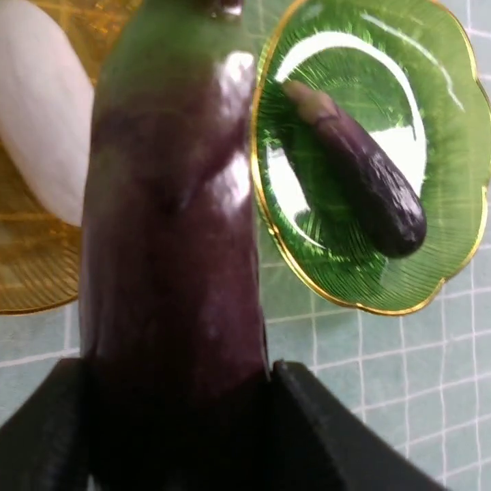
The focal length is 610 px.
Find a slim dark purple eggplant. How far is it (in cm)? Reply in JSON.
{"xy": [381, 198], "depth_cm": 43.0}
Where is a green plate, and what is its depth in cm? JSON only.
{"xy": [378, 52], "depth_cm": 47.4}
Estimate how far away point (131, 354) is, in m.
0.10
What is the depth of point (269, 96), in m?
0.41
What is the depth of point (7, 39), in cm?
28.4
